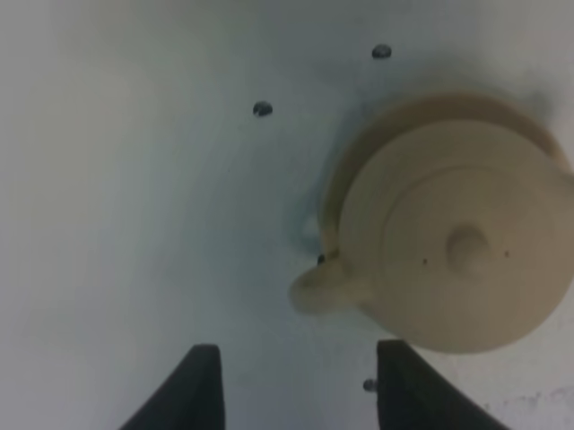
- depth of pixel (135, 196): 10.5 in
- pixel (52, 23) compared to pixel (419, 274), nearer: Pixel (419, 274)
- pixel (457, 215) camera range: 7.4 in
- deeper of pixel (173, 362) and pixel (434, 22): Pixel (173, 362)
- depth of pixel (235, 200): 10.3 in
